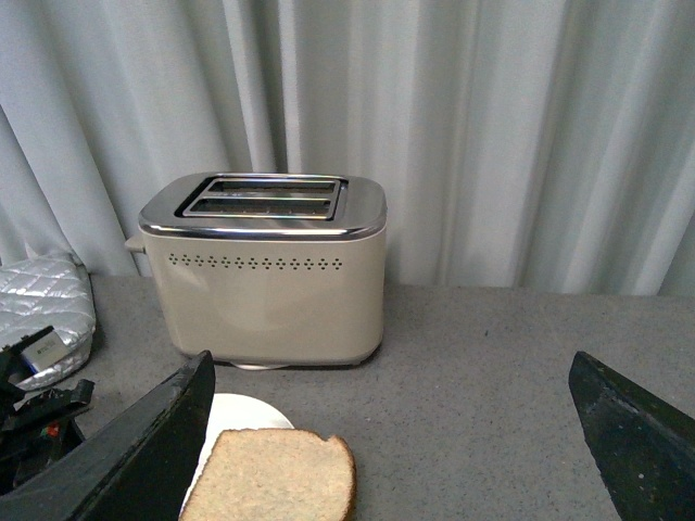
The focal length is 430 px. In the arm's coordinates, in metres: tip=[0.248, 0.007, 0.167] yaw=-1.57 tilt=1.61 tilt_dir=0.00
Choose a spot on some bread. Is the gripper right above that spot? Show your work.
Bread: pixel (272, 478)
Spot straight below the gripper: below the image
Offset right in the image ≈ -0.078 m
Offset up in the image ≈ 0.152 m
Image right, in the arm's axes = (cos(yaw), sin(yaw)) = (cos(-1.57), sin(-1.57)) = (0.001, -1.000)
Image up, in the arm's axes = (-sin(yaw), cos(yaw)) = (1.000, 0.001)
Move = offset right × image right + offset up × image up = -0.078 × (0.001, -1.000) + 0.152 × (1.000, 0.001) = (0.152, 0.078) m
Target = tip + move = (0.248, 0.007) + (0.152, 0.078) = (0.400, 0.085) m
Length of the move = √(0.152² + 0.078²) = 0.171 m
Lined up (within 0.02 m)? 0.171 ≥ 0.02, so no
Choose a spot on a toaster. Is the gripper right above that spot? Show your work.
Toaster: pixel (265, 265)
Spot straight below the gripper: below the image
Offset right in the image ≈ -0.091 m
Offset up in the image ≈ 0.286 m
Image right, in the arm's axes = (cos(yaw), sin(yaw)) = (cos(-1.57), sin(-1.57)) = (0.001, -1.000)
Image up, in the arm's axes = (-sin(yaw), cos(yaw)) = (1.000, 0.001)
Move = offset right × image right + offset up × image up = -0.091 × (0.001, -1.000) + 0.286 × (1.000, 0.001) = (0.286, 0.091) m
Target = tip + move = (0.248, 0.007) + (0.286, 0.091) = (0.534, 0.098) m
Length of the move = √(0.286² + 0.091²) = 0.300 m
Lined up (within 0.02 m)? 0.300 ≥ 0.02, so no
